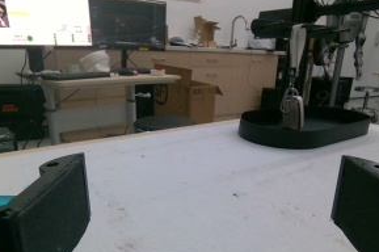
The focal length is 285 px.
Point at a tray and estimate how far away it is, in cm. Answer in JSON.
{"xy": [324, 130], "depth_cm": 43.7}
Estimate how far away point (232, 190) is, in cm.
31.4
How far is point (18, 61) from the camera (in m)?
2.283
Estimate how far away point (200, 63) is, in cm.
245.3
